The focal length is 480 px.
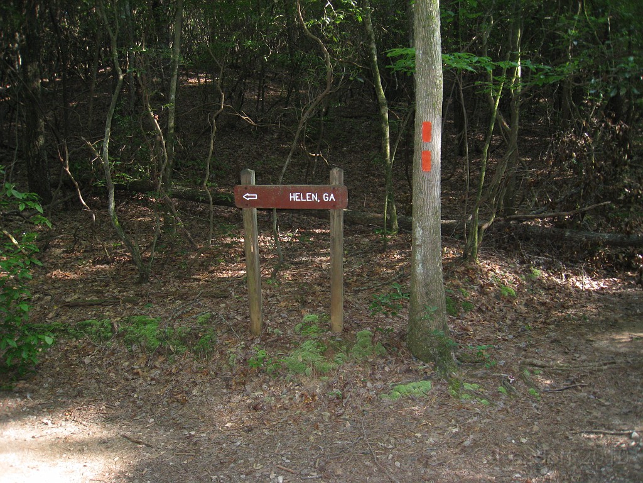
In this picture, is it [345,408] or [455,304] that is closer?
[345,408]

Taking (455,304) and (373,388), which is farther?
(455,304)

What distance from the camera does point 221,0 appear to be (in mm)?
11000

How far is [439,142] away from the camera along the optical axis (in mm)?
5051

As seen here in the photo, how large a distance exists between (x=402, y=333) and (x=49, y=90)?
13949mm

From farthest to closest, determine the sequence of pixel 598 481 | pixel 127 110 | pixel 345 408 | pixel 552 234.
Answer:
1. pixel 127 110
2. pixel 552 234
3. pixel 345 408
4. pixel 598 481

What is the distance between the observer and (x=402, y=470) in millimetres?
4137

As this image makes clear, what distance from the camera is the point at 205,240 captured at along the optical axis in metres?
9.95

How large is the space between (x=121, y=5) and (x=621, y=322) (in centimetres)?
1070

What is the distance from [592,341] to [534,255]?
2.84 metres

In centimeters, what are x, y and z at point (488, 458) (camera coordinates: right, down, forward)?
(147, 190, 423)

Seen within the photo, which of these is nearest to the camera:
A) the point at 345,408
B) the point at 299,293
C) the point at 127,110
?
the point at 345,408

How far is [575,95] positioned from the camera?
11.1 meters

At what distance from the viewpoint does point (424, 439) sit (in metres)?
4.49

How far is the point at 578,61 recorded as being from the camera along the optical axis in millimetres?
7355

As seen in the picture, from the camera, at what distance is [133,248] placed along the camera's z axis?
7.73m

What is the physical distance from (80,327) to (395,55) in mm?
5922

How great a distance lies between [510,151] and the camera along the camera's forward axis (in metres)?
8.12

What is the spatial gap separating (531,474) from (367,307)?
10.6 feet

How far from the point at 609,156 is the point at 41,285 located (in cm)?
1017

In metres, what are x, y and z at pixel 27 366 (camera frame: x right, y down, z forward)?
(-3.49, 1.48, 5.71)

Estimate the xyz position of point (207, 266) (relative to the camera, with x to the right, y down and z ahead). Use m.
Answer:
(-2.03, 0.44, 8.55)

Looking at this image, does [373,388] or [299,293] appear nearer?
[373,388]
